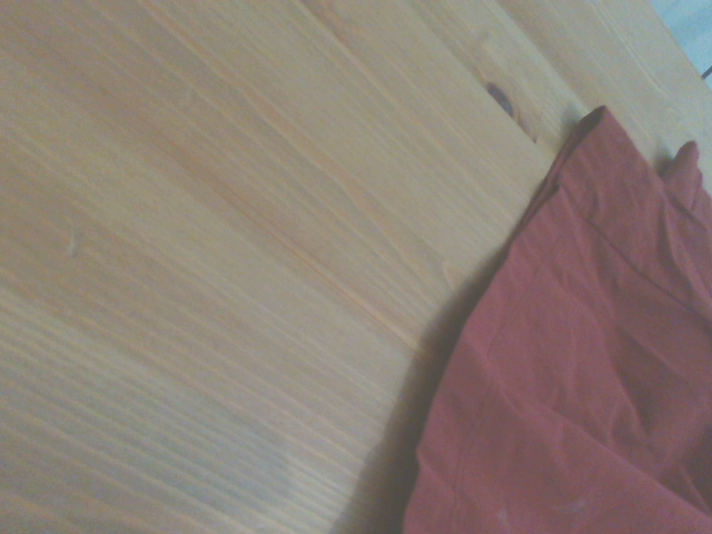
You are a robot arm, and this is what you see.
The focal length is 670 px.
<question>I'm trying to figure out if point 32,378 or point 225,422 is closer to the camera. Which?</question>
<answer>point 32,378</answer>
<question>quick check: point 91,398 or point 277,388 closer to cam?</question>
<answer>point 91,398</answer>
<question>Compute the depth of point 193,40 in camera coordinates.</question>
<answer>0.192 m</answer>
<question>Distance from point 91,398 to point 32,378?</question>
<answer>0.013 m</answer>
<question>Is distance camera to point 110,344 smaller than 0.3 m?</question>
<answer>yes</answer>
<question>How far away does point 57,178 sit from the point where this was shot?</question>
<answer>0.158 m</answer>
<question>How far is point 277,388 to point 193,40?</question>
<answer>0.101 m</answer>
